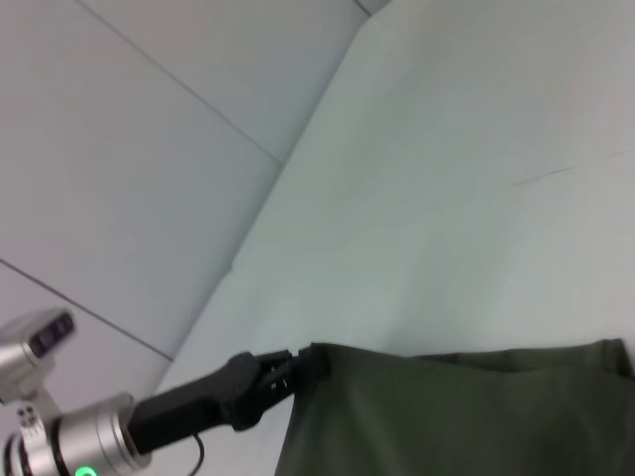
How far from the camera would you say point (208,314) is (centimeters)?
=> about 88.2 cm
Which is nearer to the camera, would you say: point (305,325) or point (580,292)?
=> point (580,292)
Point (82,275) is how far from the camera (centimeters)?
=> about 84.5 cm
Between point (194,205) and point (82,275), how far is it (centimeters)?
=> about 19.9 cm
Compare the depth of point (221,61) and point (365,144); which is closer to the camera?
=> point (365,144)
